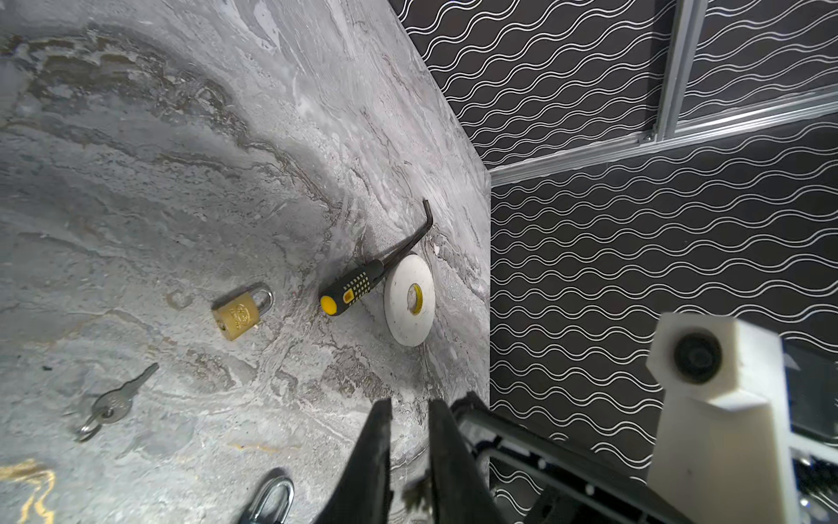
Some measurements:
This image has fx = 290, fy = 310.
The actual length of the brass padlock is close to 46 millimeters.
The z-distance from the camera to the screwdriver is 304 millimeters.
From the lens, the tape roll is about 407 millimeters away.
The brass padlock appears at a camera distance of 213 millimeters.
